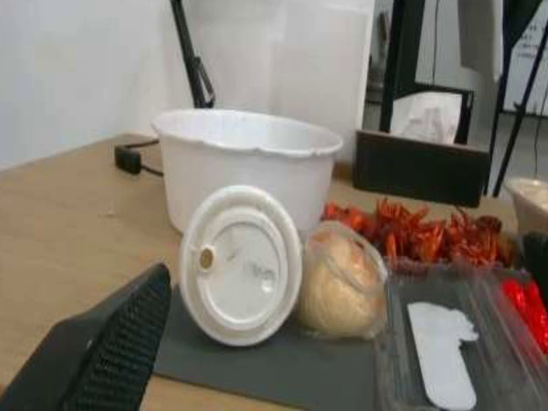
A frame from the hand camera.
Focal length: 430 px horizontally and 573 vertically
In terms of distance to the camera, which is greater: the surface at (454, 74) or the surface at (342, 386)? the surface at (454, 74)
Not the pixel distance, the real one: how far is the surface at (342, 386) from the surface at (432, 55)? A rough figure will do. 100 inches
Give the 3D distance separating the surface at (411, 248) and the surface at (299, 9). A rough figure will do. 17 inches
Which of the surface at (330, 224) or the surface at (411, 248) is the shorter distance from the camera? the surface at (330, 224)
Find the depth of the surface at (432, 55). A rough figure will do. 99 inches
